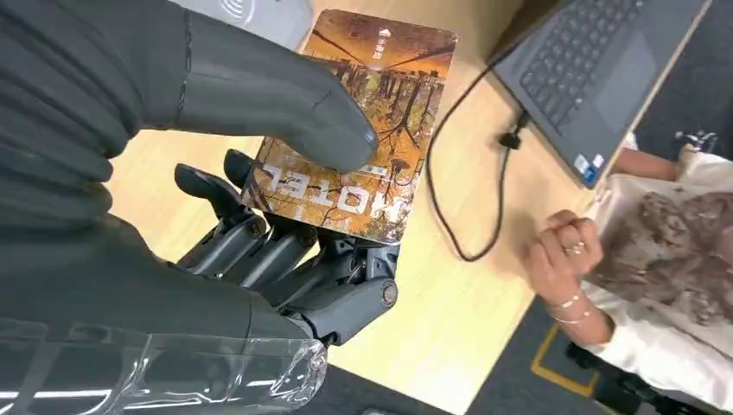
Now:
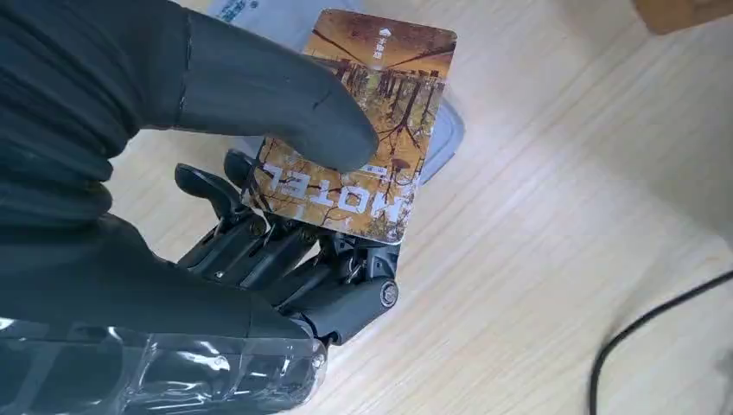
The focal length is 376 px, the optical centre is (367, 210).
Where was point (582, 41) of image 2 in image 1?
out of view
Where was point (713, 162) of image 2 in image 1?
[460, 24]
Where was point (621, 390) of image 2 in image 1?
[443, 175]
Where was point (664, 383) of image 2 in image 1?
[465, 167]
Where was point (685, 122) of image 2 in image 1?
[440, 0]
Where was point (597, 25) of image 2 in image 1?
out of view
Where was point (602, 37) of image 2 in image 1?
out of view
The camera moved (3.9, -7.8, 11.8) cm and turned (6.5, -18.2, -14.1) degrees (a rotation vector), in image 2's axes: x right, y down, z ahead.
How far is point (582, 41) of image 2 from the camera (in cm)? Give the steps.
Match in image 1: out of view, so can't triangulate
Depth by eye ≈ 20.6 cm
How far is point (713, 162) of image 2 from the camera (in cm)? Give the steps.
Match in image 1: (460, 24)
Lens distortion: small
Without the rotation = (460, 24) rotated by (-6.5, 18.2, 14.1) degrees = (638, 96)
Parallax in x = 638 − 713 = -75 px
Pixels from centre = 638 − 367 = 271 px
Depth = (focal length × move right − pixels from centre × move ahead) / parallax = (376 × 3.9 − 271 × 11.8) / (-75) = (1466.4 − 3197.8) / (-75) = -1731.4 / (-75) = 23.1 cm
